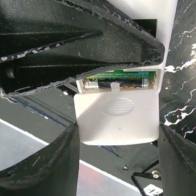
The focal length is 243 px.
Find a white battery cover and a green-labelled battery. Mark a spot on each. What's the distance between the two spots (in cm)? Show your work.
White battery cover: pixel (117, 120), depth ~ 14.5 cm
Green-labelled battery: pixel (130, 74), depth ~ 14.2 cm
Difference across the image ~ 2.8 cm
Depth difference = 14.5 - 14.2 = 0.3 cm
Total distance = sqrt(difference across the image**2 + depth difference**2) = sqrt(2.8**2 + 0.3**2) = 2.8 cm
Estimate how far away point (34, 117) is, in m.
0.38
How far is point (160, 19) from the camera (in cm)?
10.7
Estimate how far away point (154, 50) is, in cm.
11.5
